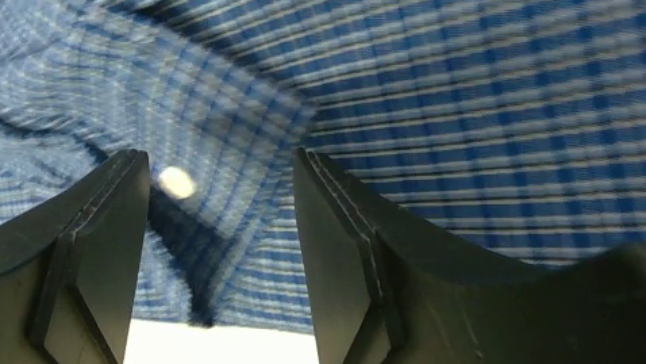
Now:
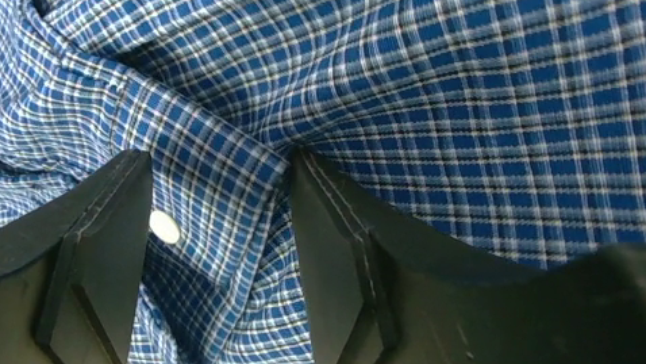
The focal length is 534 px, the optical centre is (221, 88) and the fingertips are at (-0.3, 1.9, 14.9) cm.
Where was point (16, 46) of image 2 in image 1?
[29, 1]
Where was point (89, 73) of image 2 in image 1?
[113, 27]
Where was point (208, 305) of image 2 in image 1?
[215, 259]
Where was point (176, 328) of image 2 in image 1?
[185, 278]
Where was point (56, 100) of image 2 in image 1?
[74, 56]
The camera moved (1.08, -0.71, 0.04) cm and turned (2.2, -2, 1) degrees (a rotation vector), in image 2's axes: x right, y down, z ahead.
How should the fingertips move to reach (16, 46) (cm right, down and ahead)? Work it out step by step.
In image 1: (29, 1)
Lens distortion: small
Without the rotation = (29, 1) rotated by (-2.2, 2, -1) degrees = (49, 26)
Parallax in x = 49 - 16 = 33 px
Pixels from centre = 49 - 221 = -172 px
Depth = (focal length * move right - pixels from centre * move ahead) / parallax = (534 * 1.08 - (-172) * 0.04) / 33 = (576.72 - (-6.88)) / 33 = 583.6 / 33 = 17.7 cm
Right of the camera = (x - centre x) * depth / focal length = (16 - 221) * 17.7 / 534 = -6.8 cm
Down from the camera = (y - centre y) * depth / focal length = (46 - 88) * 17.7 / 534 = -1.4 cm
From the fingertips = (right, down, depth) - fingertips = (-6.8, -1.4, 17.7) - (-0.3, 1.9, 14.9) = (-6.5, -3.3, 2.8) cm
Between the fingers? no
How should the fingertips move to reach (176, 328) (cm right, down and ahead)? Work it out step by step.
In image 1: (185, 278)
Lens distortion: small
Without the rotation = (185, 278) rotated by (-2.2, 2, -1) degrees = (207, 302)
Parallax in x = 207 - 176 = 31 px
Pixels from centre = 207 - 221 = -14 px
Depth = (focal length * move right - pixels from centre * move ahead) / parallax = (534 * 1.08 - (-14) * 0.04) / 31 = (576.72 - (-0.56)) / 31 = 577.28 / 31 = 18.6 cm
Right of the camera = (x - centre x) * depth / focal length = (176 - 221) * 18.6 / 534 = -1.6 cm
Down from the camera = (y - centre y) * depth / focal length = (328 - 88) * 18.6 / 534 = 8.4 cm
From the fingertips = (right, down, depth) - fingertips = (-1.6, 8.4, 18.6) - (-0.3, 1.9, 14.9) = (-1.3, 6.5, 3.7) cm
Between the fingers? no
